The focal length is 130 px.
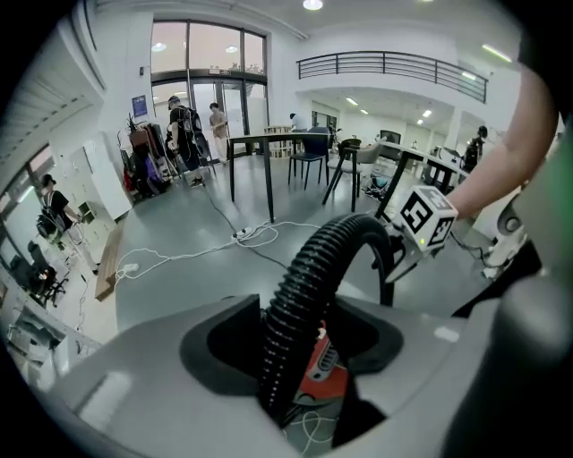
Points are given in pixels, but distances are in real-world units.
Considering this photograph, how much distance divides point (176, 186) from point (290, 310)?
128.61 inches

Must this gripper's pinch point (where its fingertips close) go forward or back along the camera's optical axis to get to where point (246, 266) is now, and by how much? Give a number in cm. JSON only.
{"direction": "forward", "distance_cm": 78.0}

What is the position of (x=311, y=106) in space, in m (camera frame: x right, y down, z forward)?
(0.856, -5.205, 4.504)

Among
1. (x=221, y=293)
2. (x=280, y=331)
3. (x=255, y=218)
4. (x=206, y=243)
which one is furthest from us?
(x=255, y=218)

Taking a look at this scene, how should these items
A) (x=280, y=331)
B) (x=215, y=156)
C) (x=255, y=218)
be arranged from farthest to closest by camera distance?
1. (x=215, y=156)
2. (x=255, y=218)
3. (x=280, y=331)

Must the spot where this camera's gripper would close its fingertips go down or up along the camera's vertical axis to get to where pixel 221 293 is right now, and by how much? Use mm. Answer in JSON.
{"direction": "down", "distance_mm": 342}

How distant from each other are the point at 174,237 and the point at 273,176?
1.78 m

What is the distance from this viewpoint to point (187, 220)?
1302 mm

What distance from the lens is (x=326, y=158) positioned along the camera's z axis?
1716mm

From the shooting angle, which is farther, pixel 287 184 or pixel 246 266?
pixel 287 184

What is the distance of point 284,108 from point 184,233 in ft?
16.68

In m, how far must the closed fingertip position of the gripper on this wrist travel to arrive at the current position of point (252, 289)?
0.76

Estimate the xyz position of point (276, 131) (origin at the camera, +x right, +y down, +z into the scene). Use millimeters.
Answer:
(-374, -2524, 3020)

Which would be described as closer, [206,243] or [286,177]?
[206,243]

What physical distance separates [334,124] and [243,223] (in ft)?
22.36

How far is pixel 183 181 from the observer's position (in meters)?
2.43

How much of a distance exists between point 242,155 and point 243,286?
4.39 meters

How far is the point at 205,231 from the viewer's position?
3.813 ft

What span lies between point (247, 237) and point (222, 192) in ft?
3.75

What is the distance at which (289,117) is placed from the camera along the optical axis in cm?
412.0

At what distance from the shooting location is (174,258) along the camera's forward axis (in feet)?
2.96

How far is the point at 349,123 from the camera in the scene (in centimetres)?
489.7

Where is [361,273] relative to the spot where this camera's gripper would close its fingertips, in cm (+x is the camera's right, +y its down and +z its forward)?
(47.6, 25.1, 73.5)

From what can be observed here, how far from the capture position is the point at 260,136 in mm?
873

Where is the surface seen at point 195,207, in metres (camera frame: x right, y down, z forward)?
(-1.222, -0.284, 1.520)

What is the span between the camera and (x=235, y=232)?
1.16 metres

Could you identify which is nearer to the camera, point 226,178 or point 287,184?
point 287,184
